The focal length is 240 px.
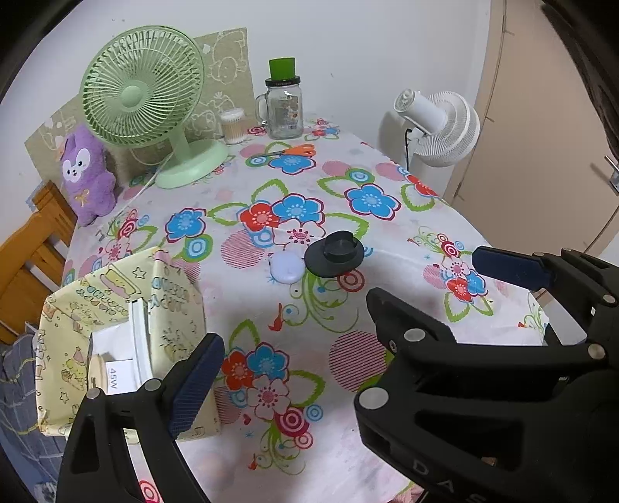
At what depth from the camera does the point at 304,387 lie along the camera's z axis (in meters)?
0.20

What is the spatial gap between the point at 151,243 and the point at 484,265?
0.40 meters

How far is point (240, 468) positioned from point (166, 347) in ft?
0.44

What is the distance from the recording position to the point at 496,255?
0.11 meters

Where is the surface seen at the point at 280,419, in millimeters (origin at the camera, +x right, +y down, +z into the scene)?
(-29, 134, 183)

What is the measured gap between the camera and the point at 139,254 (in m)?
0.17

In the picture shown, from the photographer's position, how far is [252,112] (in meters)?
0.49

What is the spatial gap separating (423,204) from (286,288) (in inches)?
9.77

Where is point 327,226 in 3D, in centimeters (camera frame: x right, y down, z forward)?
(2.0, -5.7, 30.7)

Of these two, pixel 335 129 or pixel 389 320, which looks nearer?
pixel 389 320

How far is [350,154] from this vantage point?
41.7 centimetres

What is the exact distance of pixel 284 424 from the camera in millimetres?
180

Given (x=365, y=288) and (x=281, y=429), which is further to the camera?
(x=365, y=288)

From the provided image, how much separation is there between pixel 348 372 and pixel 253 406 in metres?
0.09

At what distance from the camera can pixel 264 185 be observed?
365 millimetres

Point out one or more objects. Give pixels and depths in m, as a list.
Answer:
- yellow cartoon-print box (170, 293): 0.166 m
- small pale round puck (287, 266): 0.263 m

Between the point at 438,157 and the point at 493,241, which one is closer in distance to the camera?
the point at 438,157

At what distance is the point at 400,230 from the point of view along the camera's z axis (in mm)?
303
